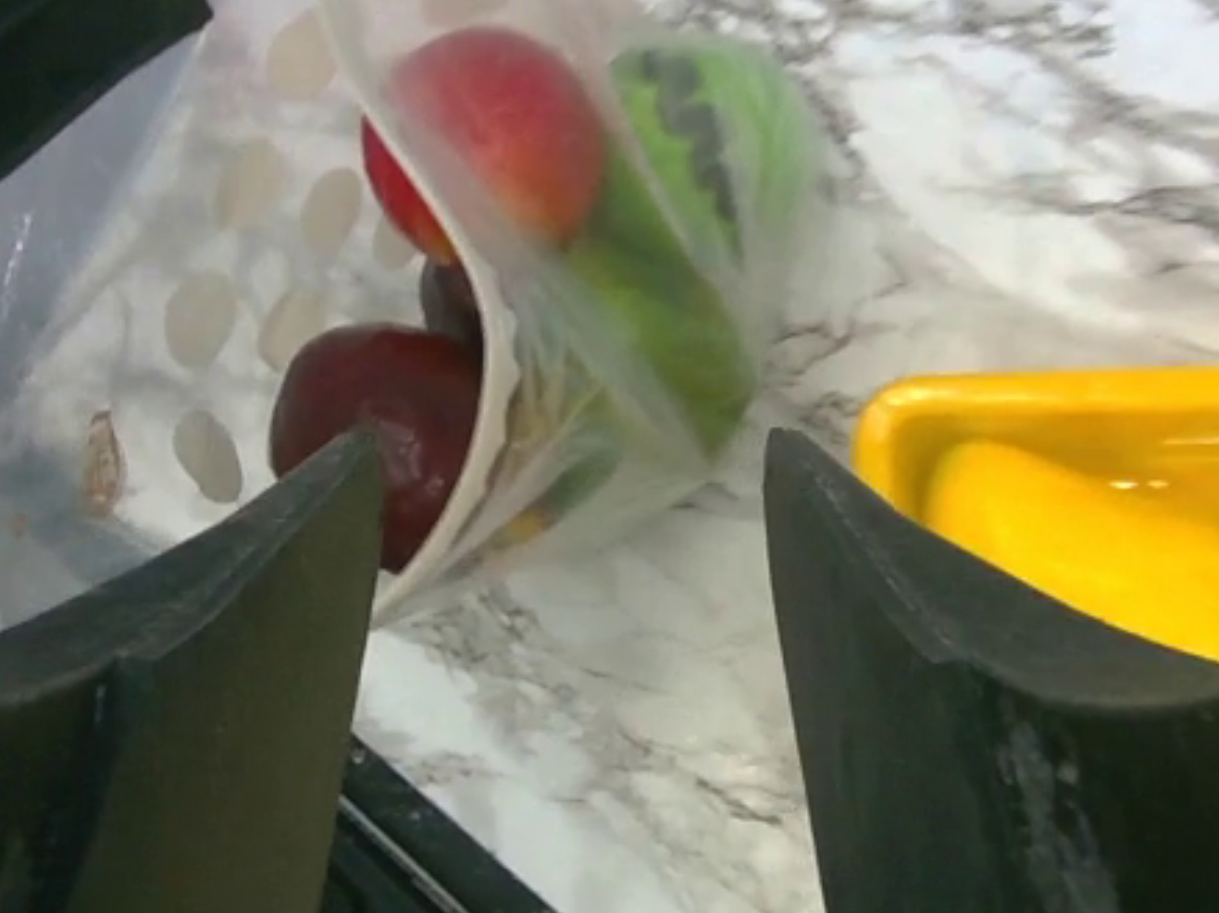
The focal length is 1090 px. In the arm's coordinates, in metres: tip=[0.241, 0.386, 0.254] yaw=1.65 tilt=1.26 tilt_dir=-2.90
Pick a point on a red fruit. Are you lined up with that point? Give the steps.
Red fruit: at (398, 381)
Going straight down, the gripper lands at: (922, 606)
Offset right in the image ≈ -0.112 m
Offset up in the image ≈ 0.056 m
Image right, in the arm's axes = (cos(yaw), sin(yaw)) = (cos(1.65), sin(1.65)) = (-0.079, 0.997)
Image up, in the arm's axes = (-sin(yaw), cos(yaw)) = (-0.997, -0.079)
Move = offset right × image right + offset up × image up = -0.112 × (-0.079, 0.997) + 0.056 × (-0.997, -0.079) = (-0.047, -0.116) m
Target = tip + move = (0.241, 0.386) + (-0.047, -0.116) = (0.194, 0.270) m
Length of the move = √((-0.047)² + (-0.116)²) = 0.125 m
Lined up (within 0.02 m)? 0.125 ≥ 0.02, so no
